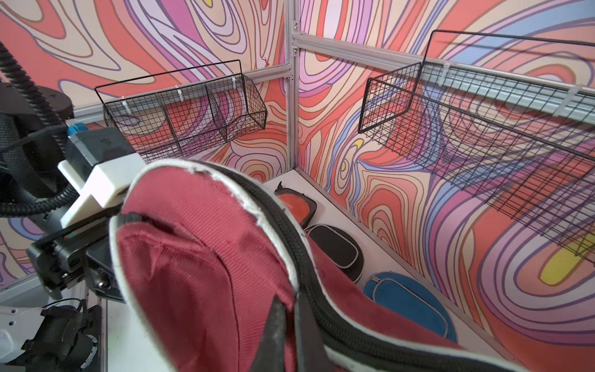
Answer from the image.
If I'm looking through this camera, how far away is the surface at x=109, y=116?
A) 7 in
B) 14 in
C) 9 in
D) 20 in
D)

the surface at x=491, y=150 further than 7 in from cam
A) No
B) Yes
B)

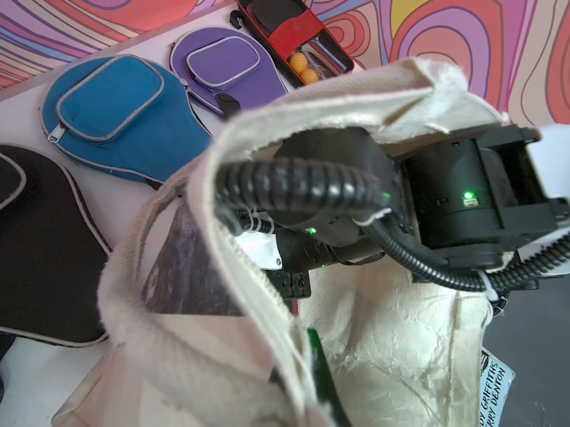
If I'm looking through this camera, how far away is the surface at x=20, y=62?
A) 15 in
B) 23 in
A)

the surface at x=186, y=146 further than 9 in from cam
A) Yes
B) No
A)

